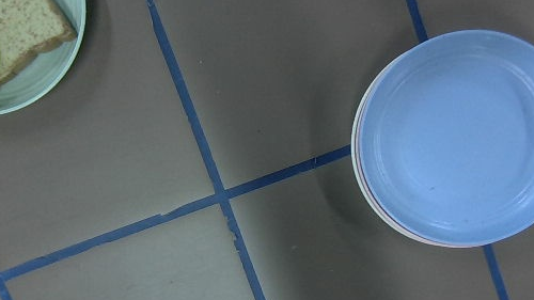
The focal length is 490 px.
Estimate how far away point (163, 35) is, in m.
0.480
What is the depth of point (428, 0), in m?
0.486
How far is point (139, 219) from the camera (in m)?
0.499
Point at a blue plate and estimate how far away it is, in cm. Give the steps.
Location: (470, 122)
Edge pixels: (430, 39), (509, 235)
Size in pixels = sqrt((509 - 430)**2 + (235 - 39)**2) = 211 px
True size ~ 20.2 cm
Distance = focal length * true size / size in pixels = 490 * 20.2 / 211 = 46.9 cm
